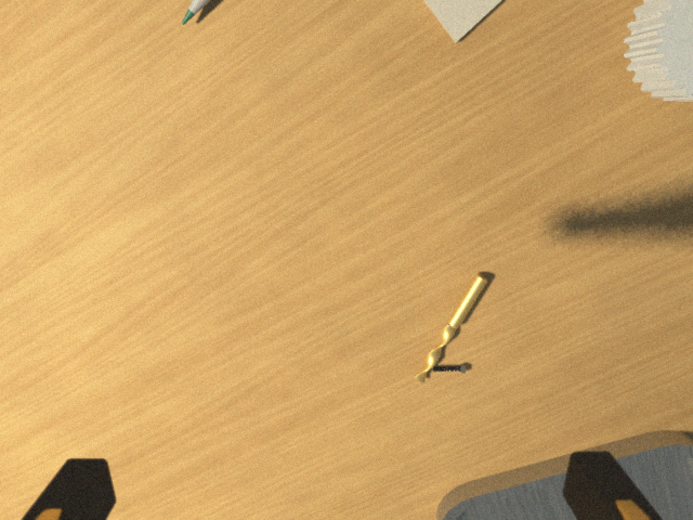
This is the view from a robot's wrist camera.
Question: what correction lines the end effector up with point <648, 125>? horizontal and vertical
Tell me briefly.
Answer: Before approaching point <648, 125>, the arm must first move 0.143m to the right and 0.066m up.

Question: what correction lines the end effector up with point <610, 176>? horizontal and vertical
Tell me briefly.
Answer: Before approaching point <610, 176>, the arm must first move 0.131m to the right and 0.042m up.

Question: what correction lines the end effector up with point <544, 202>? horizontal and vertical
Tell me briefly.
Answer: Before approaching point <544, 202>, the arm must first move 0.101m to the right and 0.029m up.

